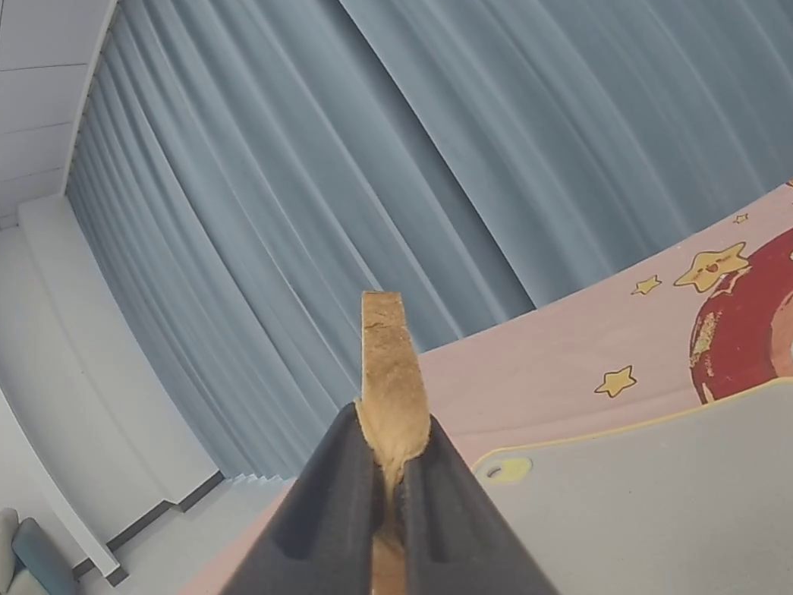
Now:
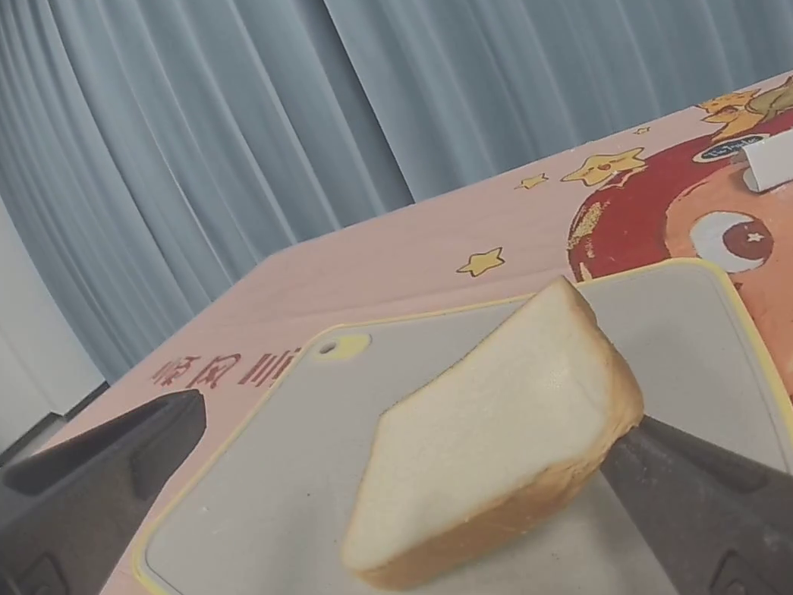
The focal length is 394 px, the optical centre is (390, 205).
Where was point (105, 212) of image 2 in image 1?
[218, 313]
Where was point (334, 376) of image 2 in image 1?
[506, 498]
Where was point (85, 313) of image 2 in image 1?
[199, 406]
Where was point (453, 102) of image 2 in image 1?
[549, 188]
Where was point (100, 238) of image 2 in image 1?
[214, 337]
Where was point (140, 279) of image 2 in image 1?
[255, 374]
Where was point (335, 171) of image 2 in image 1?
[442, 265]
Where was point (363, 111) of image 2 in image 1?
[463, 207]
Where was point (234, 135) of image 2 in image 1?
[340, 239]
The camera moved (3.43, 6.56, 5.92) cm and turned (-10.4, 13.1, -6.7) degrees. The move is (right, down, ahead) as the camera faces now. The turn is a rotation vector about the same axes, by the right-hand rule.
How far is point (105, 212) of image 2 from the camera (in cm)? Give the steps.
Same point in image 1: (218, 313)
Lens distortion: too large to triangulate
Estimated depth ~ 170.1 cm
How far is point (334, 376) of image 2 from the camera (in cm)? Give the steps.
Same point in image 1: (506, 498)
Lens distortion: too large to triangulate
Estimated depth ~ 22.2 cm
